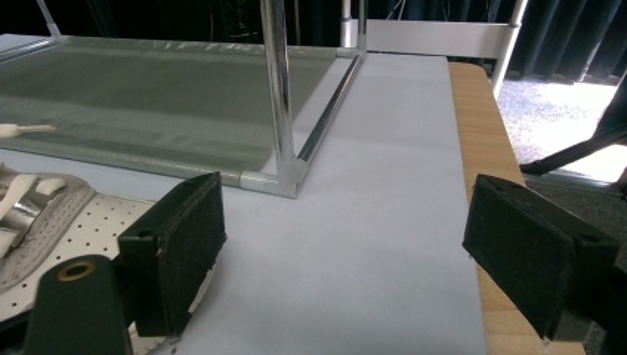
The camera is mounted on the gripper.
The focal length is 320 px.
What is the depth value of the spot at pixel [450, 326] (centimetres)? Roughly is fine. 13 cm
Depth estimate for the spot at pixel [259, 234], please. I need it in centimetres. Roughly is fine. 17 cm
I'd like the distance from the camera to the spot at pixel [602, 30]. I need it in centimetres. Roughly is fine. 171 cm
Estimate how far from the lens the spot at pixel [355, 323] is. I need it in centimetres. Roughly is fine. 13 cm
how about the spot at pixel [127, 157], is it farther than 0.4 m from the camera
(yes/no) no
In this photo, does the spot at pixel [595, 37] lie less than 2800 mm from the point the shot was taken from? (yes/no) yes
